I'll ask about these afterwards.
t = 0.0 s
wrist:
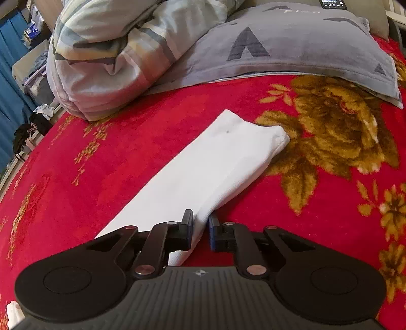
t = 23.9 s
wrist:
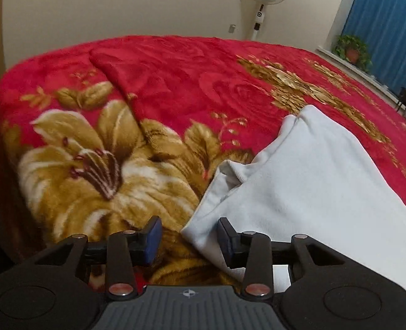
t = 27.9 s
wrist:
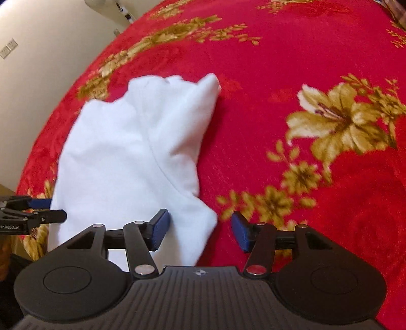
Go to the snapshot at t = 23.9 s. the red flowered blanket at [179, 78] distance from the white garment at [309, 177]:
24 cm.
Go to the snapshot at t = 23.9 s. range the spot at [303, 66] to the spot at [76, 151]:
91 cm.
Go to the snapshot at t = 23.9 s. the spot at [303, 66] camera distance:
82 cm.
